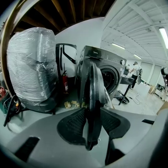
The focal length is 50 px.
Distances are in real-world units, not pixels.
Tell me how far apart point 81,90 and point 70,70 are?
79.0cm

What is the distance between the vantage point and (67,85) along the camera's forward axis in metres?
0.949

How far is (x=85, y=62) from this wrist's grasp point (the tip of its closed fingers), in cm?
42.5

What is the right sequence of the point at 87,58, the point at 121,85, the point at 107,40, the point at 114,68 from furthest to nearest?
the point at 107,40 → the point at 121,85 → the point at 114,68 → the point at 87,58

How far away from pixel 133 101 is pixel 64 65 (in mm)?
2518

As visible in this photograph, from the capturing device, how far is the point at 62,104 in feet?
2.592

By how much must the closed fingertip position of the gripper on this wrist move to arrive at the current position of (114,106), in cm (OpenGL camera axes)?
(77.4, -55.9, -98.9)

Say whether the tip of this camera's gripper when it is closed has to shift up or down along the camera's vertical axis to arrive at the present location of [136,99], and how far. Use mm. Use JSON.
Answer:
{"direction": "down", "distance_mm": 624}

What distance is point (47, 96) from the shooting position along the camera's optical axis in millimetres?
552

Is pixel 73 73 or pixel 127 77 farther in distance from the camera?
pixel 73 73

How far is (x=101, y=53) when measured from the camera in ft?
1.358

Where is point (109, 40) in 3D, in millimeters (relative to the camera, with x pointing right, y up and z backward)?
(1758, 3290, -2701)

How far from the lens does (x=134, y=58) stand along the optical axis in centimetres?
332.5

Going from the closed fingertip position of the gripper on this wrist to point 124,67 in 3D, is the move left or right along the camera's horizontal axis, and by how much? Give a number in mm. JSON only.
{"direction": "right", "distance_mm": 508}

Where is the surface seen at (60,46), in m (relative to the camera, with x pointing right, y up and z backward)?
(-0.567, 0.829, -0.923)

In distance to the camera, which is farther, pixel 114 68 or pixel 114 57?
pixel 114 68

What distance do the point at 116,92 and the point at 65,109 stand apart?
47.91 inches

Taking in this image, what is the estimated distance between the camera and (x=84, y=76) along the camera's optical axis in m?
0.505

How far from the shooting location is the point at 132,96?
1490 mm

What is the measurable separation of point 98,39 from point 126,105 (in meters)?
2.328

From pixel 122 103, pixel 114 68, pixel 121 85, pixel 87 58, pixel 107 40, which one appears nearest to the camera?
pixel 87 58

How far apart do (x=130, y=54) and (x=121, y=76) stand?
226.72 inches

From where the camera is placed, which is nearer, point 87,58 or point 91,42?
point 87,58

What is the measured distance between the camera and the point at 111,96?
724 mm

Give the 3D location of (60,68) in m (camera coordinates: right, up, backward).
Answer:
(-0.567, 0.370, -1.112)

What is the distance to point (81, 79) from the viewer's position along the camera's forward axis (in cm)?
52.9

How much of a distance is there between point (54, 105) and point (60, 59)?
0.951 meters
